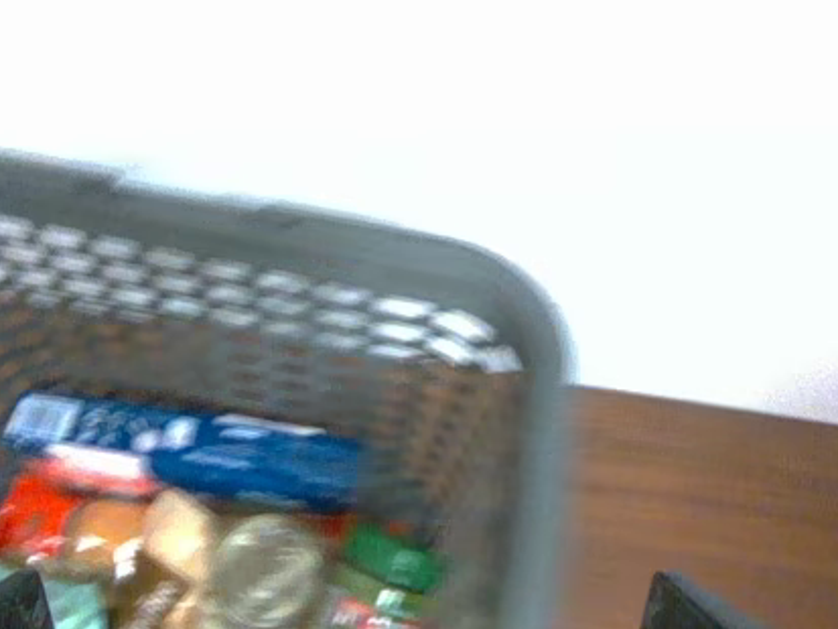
Question: If the gripper were to line up with the green-lidded jar near (386, 577), would it shift left or right?
Answer: It's right for the green-lidded jar near (386, 577).

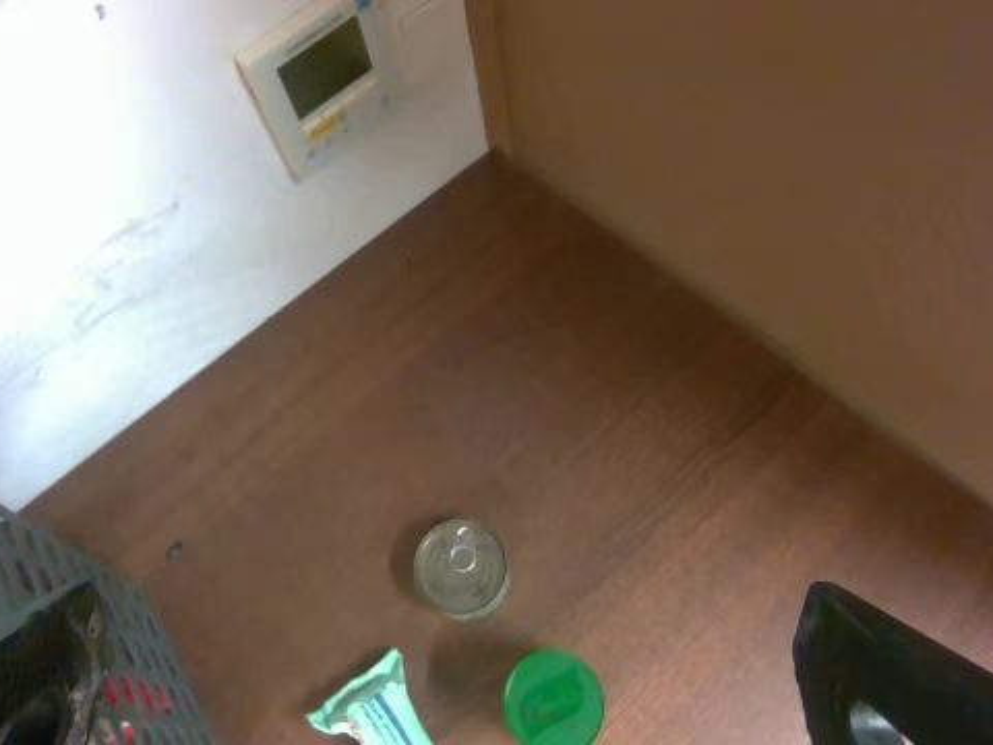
Question: If the gripper were to line up with the green-lidded jar near (553, 690), would it shift left or right?
Answer: It's right for the green-lidded jar near (553, 690).

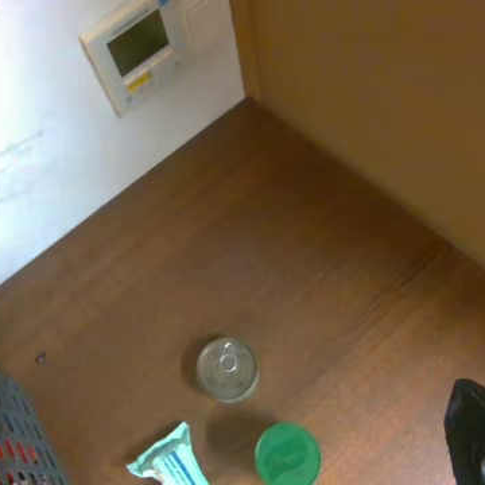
Question: If the gripper were to line up with the green-lidded jar near (287, 446), would it shift left or right?
Answer: It's right for the green-lidded jar near (287, 446).

